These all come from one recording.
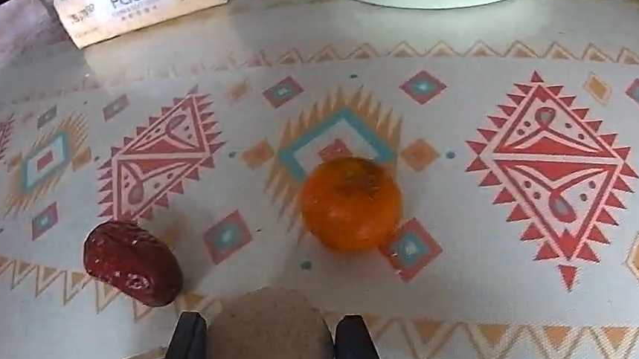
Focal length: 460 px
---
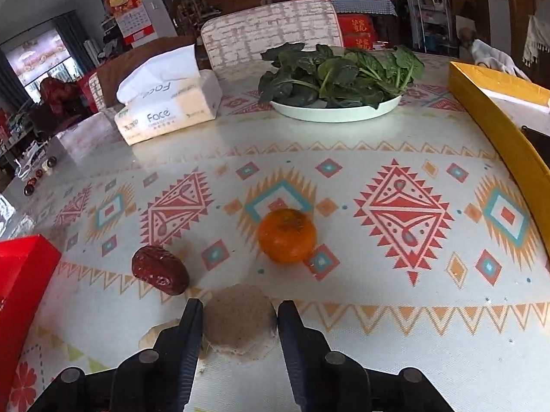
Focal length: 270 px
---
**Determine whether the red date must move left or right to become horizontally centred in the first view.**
Right

